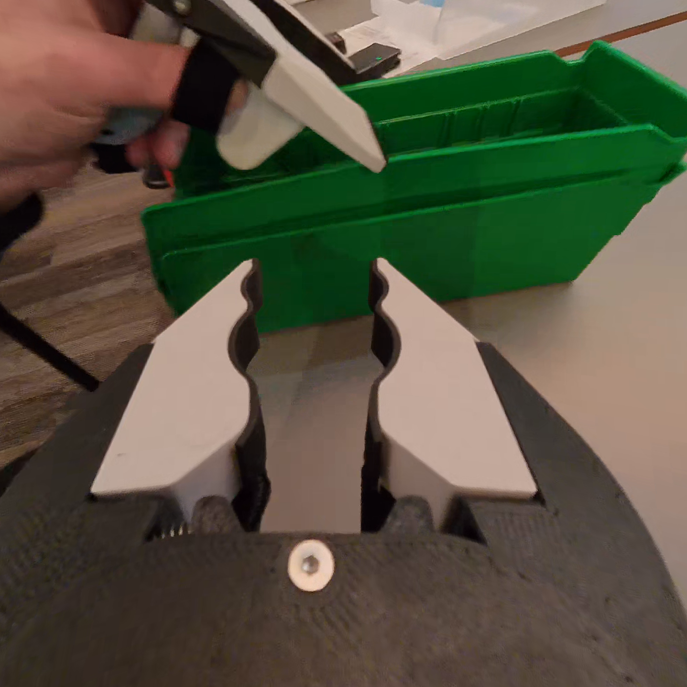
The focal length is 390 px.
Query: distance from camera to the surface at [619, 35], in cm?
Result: around 48.9 centimeters
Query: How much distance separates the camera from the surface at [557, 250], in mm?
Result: around 253 millimeters
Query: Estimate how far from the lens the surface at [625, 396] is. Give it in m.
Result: around 0.251 meters
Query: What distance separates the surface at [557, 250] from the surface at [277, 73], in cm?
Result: around 20.4 centimeters
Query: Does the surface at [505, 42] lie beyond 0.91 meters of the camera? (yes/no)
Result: no
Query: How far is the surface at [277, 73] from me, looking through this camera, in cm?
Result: around 13.6 centimeters
